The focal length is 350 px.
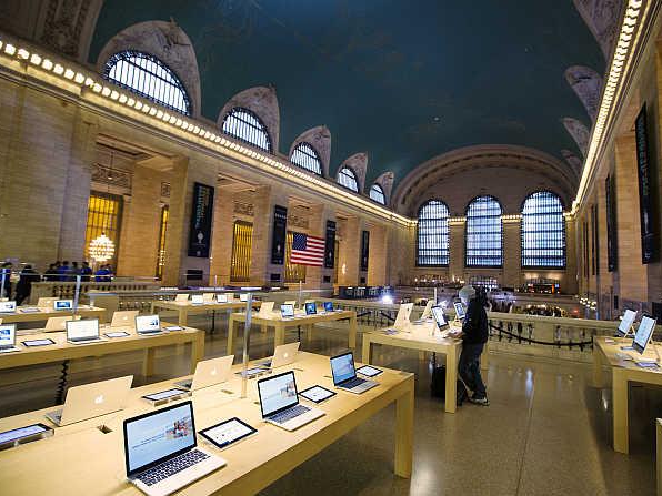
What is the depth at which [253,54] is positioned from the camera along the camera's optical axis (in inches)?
581

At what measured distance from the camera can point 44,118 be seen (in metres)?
10.6

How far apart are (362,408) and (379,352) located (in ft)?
16.8

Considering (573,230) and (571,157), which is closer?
(571,157)

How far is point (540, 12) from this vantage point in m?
12.0

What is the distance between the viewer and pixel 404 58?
1648 cm

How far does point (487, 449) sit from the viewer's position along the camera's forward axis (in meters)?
3.48

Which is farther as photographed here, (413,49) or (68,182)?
(413,49)

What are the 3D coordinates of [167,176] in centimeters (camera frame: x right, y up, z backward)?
(-839, 365, -1826)

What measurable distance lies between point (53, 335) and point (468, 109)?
73.1 ft

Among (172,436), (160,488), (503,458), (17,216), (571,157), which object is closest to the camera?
(160,488)

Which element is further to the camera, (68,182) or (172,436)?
(68,182)

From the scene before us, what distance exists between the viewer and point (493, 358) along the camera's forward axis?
23.8ft

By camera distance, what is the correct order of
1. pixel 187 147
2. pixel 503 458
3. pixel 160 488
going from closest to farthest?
pixel 160 488 → pixel 503 458 → pixel 187 147

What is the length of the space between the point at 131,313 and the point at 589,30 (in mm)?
15316

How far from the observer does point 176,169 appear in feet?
49.9

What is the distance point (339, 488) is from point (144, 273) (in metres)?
17.6

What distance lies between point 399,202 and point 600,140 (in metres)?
19.0

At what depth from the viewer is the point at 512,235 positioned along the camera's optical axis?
95.2 feet

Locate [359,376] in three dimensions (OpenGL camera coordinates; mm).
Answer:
(279, -1244, -3334)

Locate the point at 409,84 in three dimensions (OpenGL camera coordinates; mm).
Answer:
(4258, 8810, -18543)

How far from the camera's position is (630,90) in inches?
351

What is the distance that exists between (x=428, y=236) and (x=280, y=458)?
33.3 m
